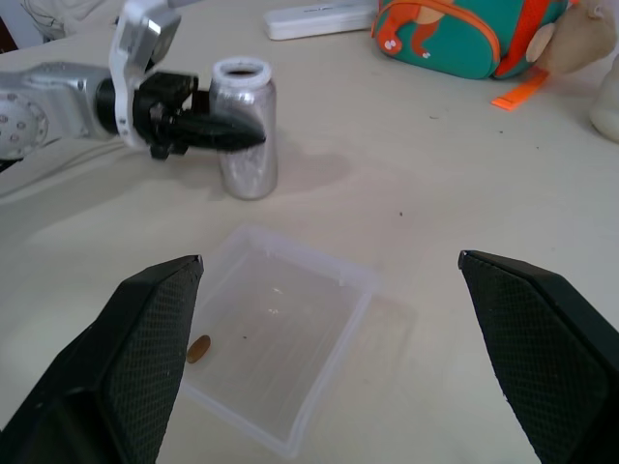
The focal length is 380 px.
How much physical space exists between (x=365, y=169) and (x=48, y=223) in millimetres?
292

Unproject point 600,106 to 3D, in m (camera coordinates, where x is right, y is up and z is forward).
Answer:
(0.327, 0.135, 0.408)

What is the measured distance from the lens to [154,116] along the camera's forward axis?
0.987ft

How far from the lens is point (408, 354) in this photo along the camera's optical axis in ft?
0.777

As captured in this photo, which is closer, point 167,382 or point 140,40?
point 167,382

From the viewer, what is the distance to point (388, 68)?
56.2 cm

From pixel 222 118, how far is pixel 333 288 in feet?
0.521

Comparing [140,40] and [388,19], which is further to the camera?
[388,19]

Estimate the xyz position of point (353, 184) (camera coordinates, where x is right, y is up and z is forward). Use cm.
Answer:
(5.1, 4.4, 36.4)

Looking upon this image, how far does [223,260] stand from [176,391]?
214 millimetres

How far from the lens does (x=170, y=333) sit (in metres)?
0.080

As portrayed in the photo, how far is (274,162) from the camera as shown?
0.345 m

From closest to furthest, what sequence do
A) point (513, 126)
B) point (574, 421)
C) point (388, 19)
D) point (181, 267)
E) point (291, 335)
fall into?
1. point (574, 421)
2. point (181, 267)
3. point (291, 335)
4. point (513, 126)
5. point (388, 19)

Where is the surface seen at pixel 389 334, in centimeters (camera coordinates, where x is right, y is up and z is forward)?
(5.8, -6.8, 24.7)

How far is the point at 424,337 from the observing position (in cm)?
24.4

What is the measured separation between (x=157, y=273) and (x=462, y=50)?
55.2 cm

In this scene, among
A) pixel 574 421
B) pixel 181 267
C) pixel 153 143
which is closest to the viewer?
pixel 574 421

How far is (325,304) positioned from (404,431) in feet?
0.303

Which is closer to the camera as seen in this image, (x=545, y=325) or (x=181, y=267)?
(x=545, y=325)

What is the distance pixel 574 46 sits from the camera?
1.453 ft

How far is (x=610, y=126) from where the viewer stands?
402 millimetres

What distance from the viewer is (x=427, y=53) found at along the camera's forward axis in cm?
53.5

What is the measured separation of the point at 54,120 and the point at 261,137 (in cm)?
16.8
